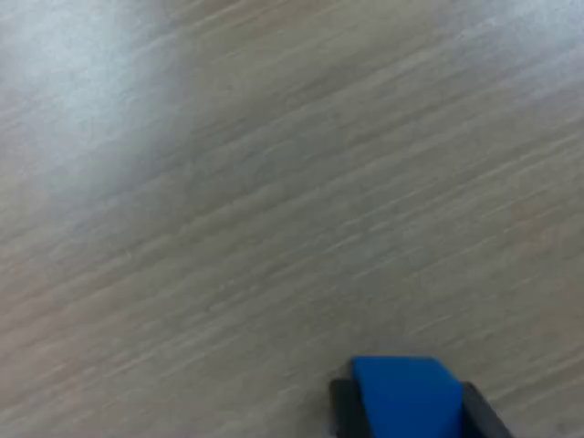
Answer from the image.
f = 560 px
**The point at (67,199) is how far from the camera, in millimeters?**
Approximately 171 millimeters.

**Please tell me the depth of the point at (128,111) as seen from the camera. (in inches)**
The depth is 6.7 inches.

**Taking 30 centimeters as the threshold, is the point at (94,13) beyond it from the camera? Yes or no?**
no

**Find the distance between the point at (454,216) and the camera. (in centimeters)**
I'd estimate 17.1 centimeters.

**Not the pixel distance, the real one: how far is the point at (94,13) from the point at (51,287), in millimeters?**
They're about 84 millimeters apart.

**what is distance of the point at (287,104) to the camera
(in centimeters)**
The depth is 17.0 centimeters.

